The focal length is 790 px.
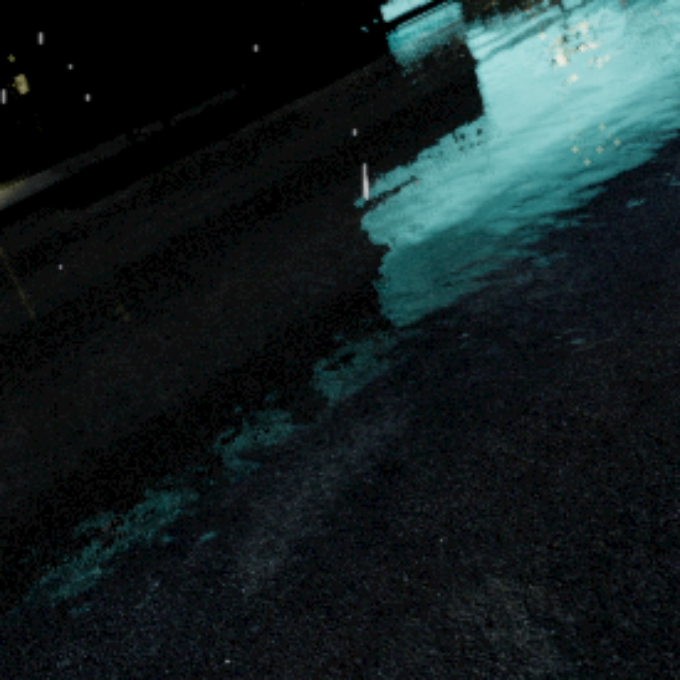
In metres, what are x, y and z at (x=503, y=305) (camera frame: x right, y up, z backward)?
(1.05, 0.27, -5.68)

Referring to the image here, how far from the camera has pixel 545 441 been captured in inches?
170

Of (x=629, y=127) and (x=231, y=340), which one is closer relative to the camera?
(x=231, y=340)

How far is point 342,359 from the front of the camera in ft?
18.6

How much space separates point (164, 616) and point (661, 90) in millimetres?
7528

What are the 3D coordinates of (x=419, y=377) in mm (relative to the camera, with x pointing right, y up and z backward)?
(448, -203, -5172)

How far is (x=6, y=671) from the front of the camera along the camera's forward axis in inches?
152

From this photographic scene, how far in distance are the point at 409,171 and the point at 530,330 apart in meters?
4.25

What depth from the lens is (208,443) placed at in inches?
204

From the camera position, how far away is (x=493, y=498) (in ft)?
13.3

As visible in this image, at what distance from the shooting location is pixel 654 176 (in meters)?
6.84

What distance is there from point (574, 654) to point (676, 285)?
277 centimetres

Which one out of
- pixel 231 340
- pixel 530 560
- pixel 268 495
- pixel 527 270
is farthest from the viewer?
pixel 231 340

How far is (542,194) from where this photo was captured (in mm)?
7247

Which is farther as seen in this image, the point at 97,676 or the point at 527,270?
the point at 527,270

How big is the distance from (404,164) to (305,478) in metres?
5.70

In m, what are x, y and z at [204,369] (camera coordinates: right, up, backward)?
(-1.08, -0.22, -6.17)

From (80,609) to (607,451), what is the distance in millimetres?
2700

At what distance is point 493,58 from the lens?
1326 cm

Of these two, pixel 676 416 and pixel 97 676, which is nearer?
pixel 97 676

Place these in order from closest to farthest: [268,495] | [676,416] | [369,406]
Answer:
[676,416], [268,495], [369,406]

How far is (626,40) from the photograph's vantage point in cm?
1126

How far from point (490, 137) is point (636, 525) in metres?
6.39
